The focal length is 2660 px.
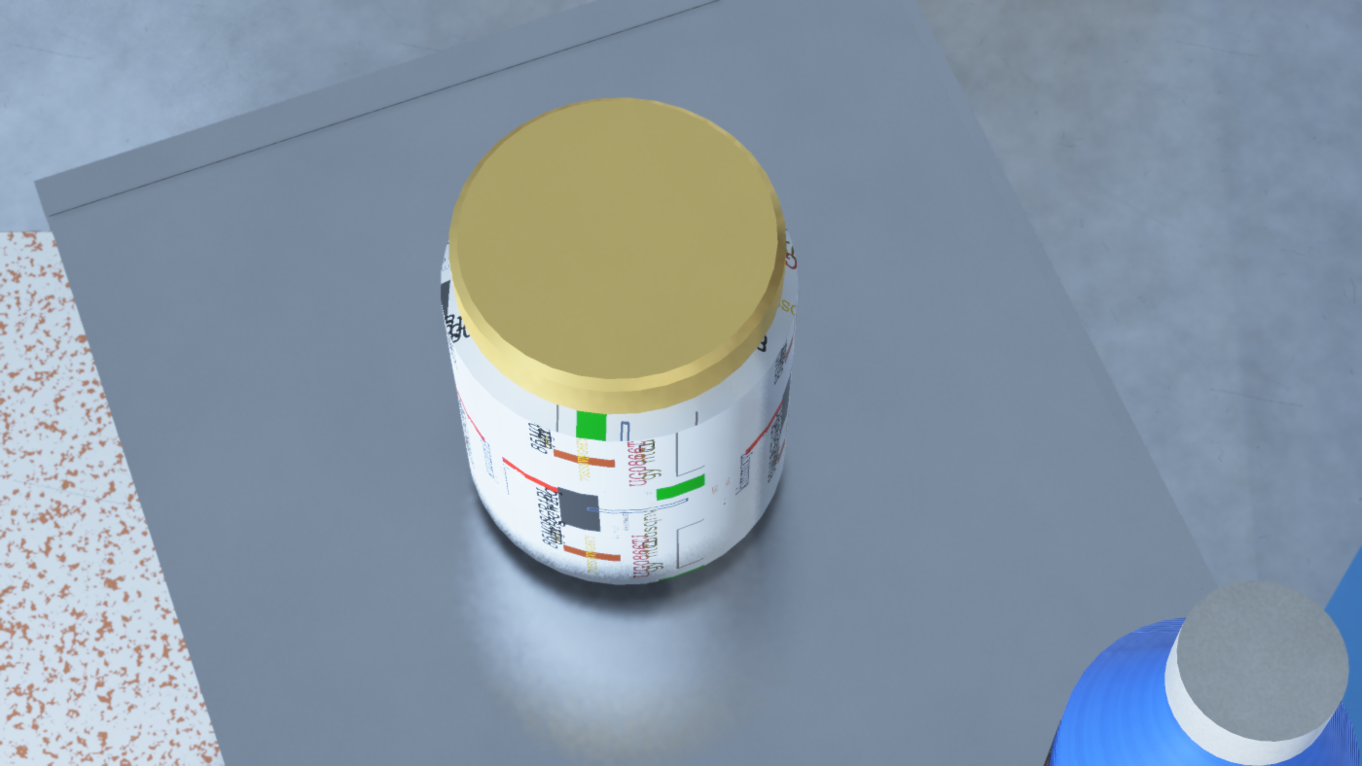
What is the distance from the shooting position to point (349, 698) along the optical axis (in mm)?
645

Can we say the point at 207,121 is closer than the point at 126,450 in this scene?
No

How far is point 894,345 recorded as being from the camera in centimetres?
68.7

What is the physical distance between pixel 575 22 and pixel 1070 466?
185mm

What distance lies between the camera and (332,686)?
0.646 meters

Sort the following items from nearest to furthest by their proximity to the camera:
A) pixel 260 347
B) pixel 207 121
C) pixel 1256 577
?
1. pixel 260 347
2. pixel 1256 577
3. pixel 207 121

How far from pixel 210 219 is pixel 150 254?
0.060ft

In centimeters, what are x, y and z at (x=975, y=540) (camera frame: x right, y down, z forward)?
(7.3, 3.9, 66.3)

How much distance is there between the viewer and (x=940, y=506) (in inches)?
26.26

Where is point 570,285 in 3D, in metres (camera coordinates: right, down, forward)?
(-0.024, -0.021, 0.572)

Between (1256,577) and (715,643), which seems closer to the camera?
(715,643)

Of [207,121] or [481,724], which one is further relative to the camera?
[207,121]

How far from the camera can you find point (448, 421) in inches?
26.69

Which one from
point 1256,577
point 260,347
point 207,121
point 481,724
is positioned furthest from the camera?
point 207,121

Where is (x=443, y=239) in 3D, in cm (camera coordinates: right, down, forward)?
(-6.3, -3.8, 70.2)

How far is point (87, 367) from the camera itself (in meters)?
1.460

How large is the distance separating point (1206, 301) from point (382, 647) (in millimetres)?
1859

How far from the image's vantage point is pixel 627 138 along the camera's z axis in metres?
0.589

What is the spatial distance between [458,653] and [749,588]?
7.3 cm

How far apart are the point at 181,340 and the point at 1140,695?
300 mm

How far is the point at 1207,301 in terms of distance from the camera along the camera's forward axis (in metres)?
2.420

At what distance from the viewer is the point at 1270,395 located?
2.377 meters

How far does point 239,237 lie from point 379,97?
0.056m
